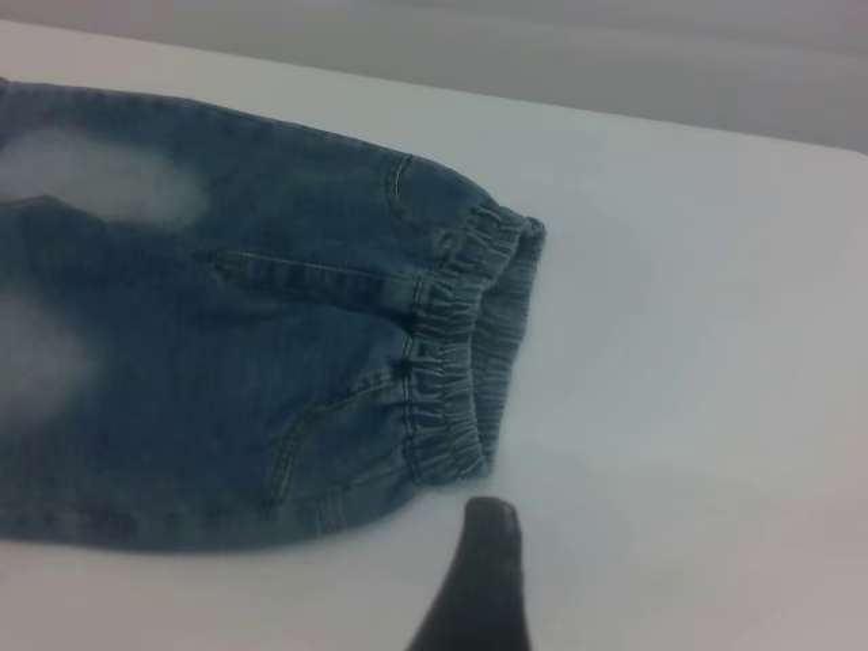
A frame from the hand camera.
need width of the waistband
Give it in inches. Roughly 2.6 in.
